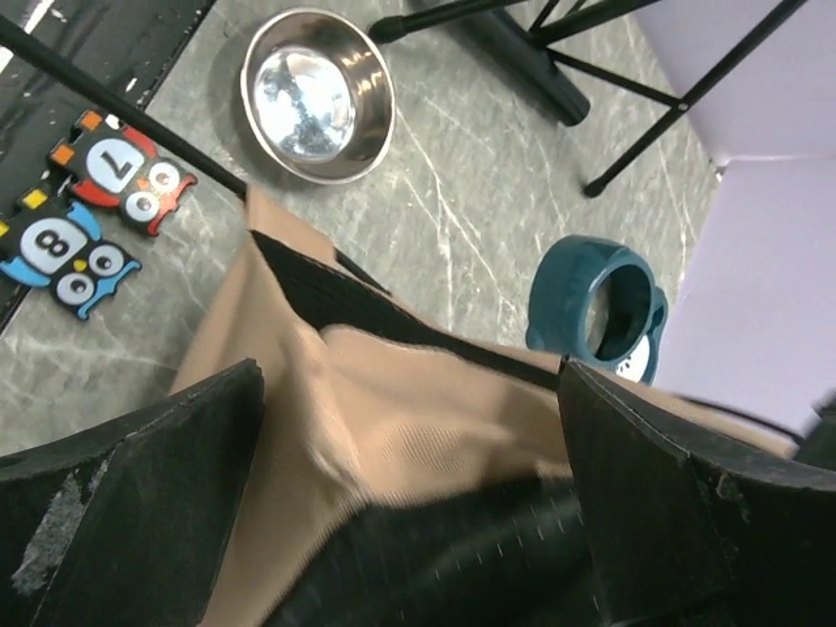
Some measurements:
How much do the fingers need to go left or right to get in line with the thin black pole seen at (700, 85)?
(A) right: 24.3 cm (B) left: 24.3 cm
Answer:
(A) right: 24.3 cm
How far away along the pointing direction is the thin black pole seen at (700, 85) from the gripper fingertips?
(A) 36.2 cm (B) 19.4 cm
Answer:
(A) 36.2 cm
